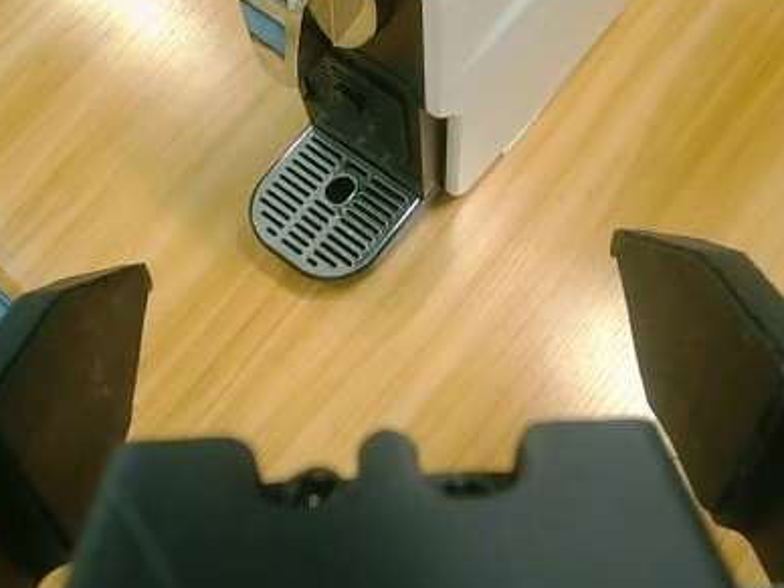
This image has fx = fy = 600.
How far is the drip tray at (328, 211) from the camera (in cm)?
34.7
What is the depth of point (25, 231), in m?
0.38
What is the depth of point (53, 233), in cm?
38.0
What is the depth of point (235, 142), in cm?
38.7
